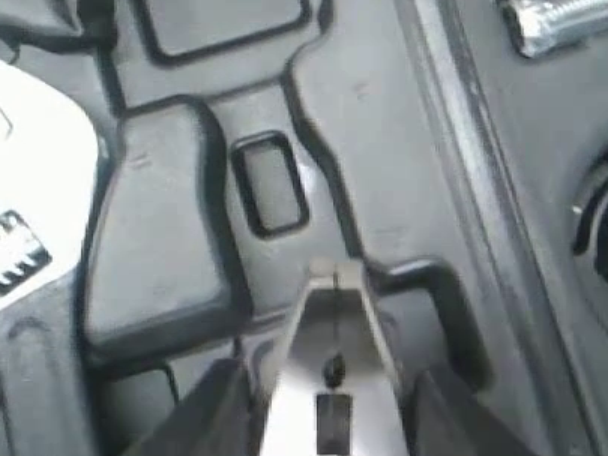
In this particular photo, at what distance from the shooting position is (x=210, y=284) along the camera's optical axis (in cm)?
16.6

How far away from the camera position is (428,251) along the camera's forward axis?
0.164 meters

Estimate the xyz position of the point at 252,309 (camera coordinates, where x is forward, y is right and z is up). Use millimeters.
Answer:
(180, -12, -20)

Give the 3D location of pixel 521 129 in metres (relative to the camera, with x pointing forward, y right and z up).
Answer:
(0.168, 0.049, 0.022)

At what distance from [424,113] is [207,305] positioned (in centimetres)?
6.5

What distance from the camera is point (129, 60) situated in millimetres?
188

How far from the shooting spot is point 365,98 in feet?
0.542

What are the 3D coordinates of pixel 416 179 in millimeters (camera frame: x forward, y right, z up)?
(165, 25, 11)

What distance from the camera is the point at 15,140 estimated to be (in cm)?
17.1

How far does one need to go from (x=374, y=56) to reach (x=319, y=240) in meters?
0.047

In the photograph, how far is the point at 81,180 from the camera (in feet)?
0.554

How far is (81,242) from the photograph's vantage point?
168 mm

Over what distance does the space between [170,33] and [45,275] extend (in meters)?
0.068

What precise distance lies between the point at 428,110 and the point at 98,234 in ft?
0.260

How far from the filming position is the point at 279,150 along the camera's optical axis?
188mm

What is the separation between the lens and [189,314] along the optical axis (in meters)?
0.166

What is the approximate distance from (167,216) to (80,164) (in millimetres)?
23

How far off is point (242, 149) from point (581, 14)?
86 millimetres
